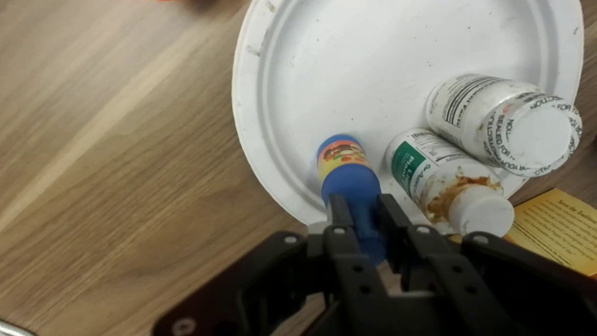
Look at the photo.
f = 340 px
Work out how far the surface at <495, 156> is from the camera's viewpoint.
(A) 0.164 m
(B) 0.077 m
(C) 0.036 m
A
Work out how far the surface at <307, 193> is from the camera's viewpoint.
(A) 0.237 m
(B) 0.154 m
A
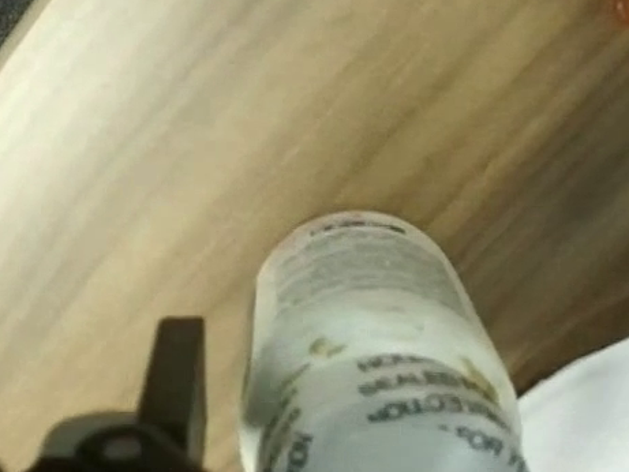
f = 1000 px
Work out how far the surface at <531, 157> is from the camera's viewpoint.
(A) 0.588 m
(B) 0.213 m
(C) 0.299 m
(D) 0.419 m
B
Work out how far the surface at <580, 187> is from the camera's viewpoint.
(A) 0.383 m
(B) 0.682 m
(C) 0.215 m
C
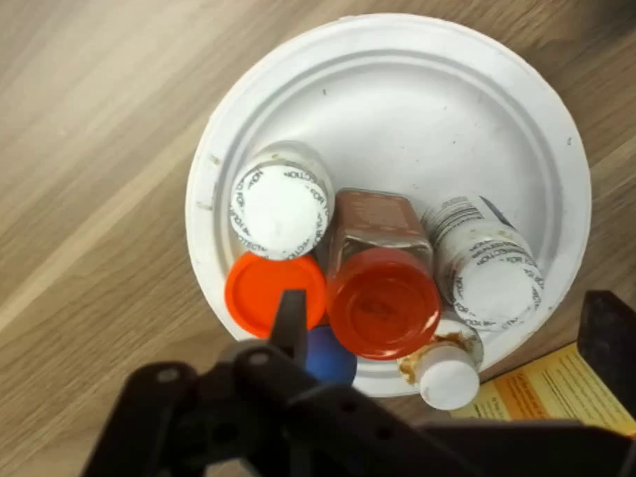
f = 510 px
Work out how far the surface at <618, 47> is from the camera's viewpoint.
(A) 1.600 m
(B) 0.471 m
(C) 0.255 m
(D) 0.868 m
C
Work out how far the surface at <292, 234> is from the camera's viewpoint.
(A) 0.198 m
(B) 0.409 m
A
